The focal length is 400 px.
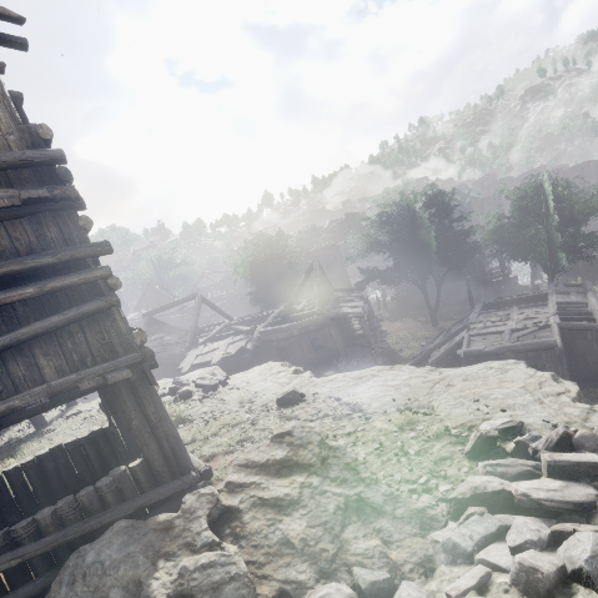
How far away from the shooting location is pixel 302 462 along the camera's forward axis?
17.9 feet

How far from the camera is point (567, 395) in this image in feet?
23.0

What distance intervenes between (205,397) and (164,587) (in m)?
9.01

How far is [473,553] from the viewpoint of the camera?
388 cm

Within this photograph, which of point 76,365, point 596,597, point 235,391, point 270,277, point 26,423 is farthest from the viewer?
point 270,277

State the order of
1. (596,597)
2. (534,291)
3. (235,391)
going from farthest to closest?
(534,291) > (235,391) > (596,597)

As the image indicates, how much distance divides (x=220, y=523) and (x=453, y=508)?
10.2 ft

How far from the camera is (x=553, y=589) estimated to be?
3.15 meters

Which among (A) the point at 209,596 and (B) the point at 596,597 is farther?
(A) the point at 209,596

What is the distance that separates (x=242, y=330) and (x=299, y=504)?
21708mm

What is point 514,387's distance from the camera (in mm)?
7785

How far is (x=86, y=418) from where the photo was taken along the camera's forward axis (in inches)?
605

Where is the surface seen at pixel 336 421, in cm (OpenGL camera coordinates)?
(87, -283, -886)

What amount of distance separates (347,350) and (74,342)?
21.5 metres

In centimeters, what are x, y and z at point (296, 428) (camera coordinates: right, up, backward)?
(-3, -199, -592)

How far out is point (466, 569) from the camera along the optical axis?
373 centimetres

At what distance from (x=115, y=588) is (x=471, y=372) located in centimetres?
816

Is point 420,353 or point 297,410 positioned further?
point 420,353

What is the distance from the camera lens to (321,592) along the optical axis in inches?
149

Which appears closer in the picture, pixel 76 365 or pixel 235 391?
pixel 76 365

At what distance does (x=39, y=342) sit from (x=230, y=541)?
4230 millimetres

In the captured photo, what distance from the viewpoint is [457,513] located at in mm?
4876

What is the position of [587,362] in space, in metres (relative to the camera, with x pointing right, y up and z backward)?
(15.17, -3.38, -19.59)
